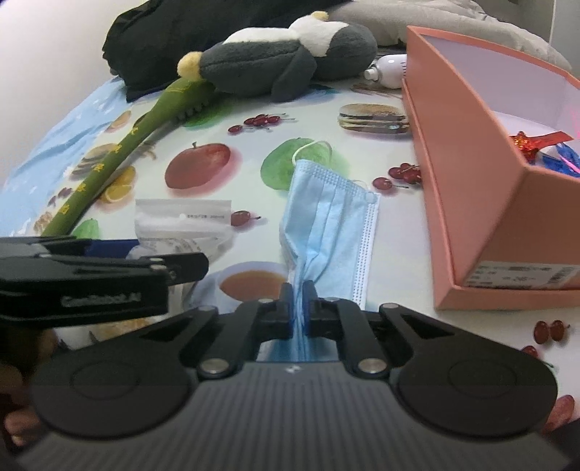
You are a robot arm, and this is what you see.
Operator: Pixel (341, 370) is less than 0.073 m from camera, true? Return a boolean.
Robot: True
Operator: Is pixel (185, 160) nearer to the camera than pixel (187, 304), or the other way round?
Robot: Pixel (187, 304)
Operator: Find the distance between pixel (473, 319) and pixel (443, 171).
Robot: 0.110 m
